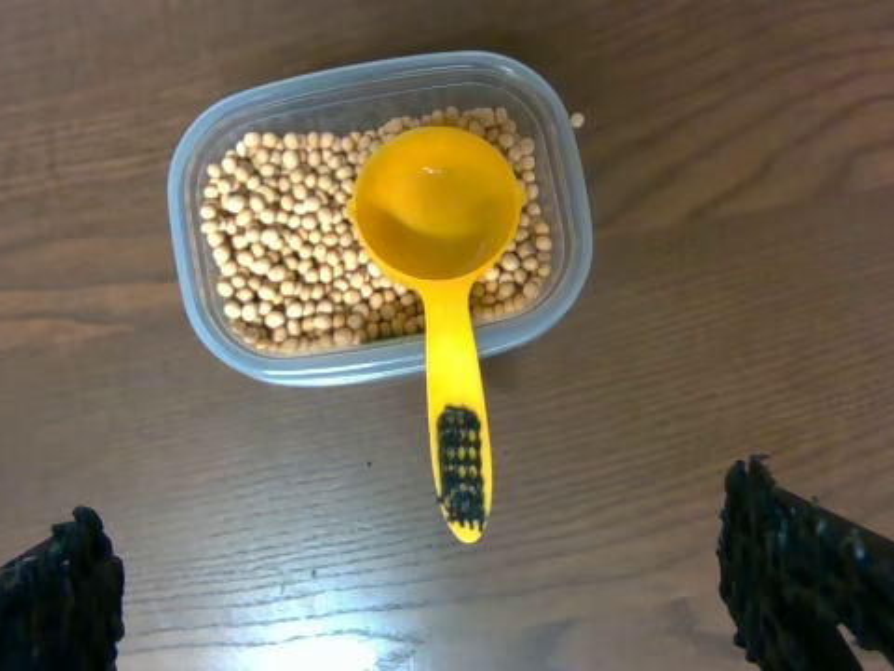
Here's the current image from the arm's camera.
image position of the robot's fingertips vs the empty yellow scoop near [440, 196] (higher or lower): lower
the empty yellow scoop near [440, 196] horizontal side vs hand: right
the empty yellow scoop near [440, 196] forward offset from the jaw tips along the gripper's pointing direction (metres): 0.18
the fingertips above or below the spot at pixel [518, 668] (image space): above
